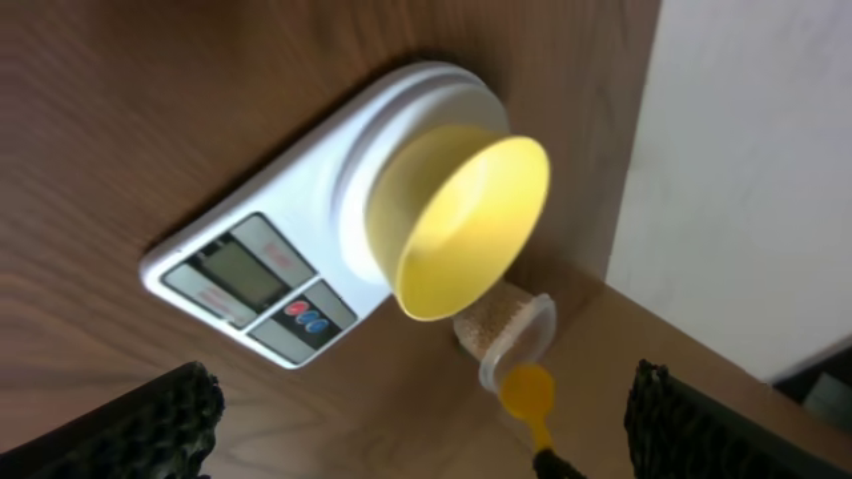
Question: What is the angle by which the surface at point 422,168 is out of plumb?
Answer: 19 deg

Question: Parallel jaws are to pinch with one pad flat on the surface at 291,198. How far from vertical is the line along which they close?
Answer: 6 deg

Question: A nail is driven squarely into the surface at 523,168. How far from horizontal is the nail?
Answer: 33 deg

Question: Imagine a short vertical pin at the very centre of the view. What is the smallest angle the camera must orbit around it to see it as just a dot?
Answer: 59 deg

